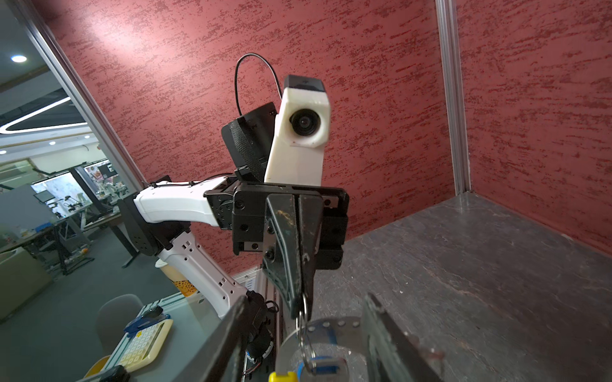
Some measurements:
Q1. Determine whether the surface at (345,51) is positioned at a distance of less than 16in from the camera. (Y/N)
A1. N

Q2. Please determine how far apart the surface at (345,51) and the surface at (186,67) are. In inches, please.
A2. About 17.8in

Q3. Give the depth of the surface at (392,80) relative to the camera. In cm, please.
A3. About 66.3cm

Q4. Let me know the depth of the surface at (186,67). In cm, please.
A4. About 59.9cm

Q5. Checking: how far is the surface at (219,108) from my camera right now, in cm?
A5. About 64.0cm

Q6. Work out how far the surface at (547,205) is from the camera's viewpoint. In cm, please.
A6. About 53.9cm

